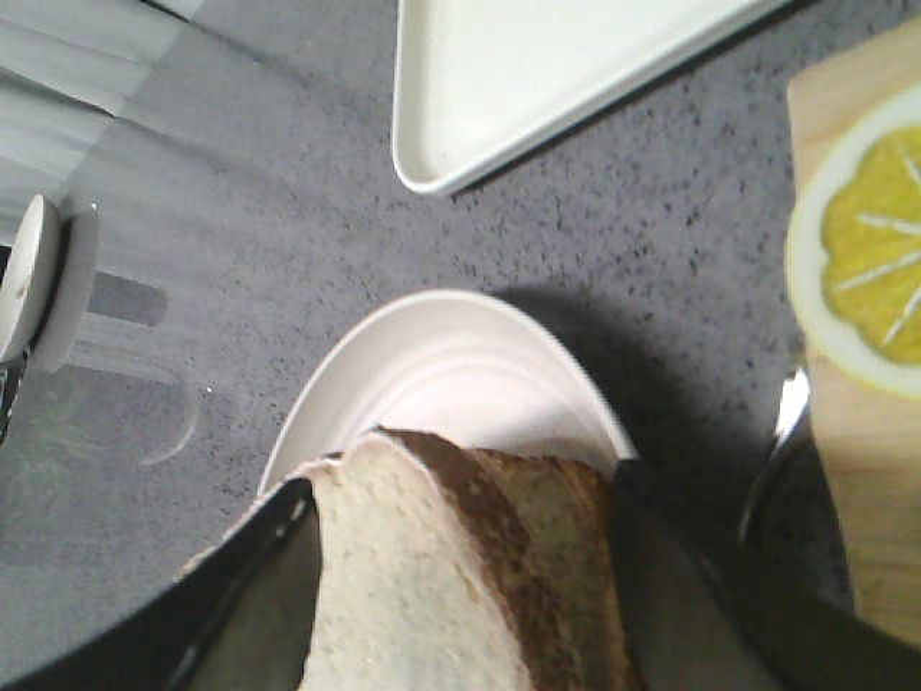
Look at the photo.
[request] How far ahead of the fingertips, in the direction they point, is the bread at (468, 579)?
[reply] 1.5 centimeters
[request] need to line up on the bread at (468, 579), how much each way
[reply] 0.1 centimeters left, 2.3 centimeters down
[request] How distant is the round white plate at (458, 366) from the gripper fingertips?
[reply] 10.5 centimeters
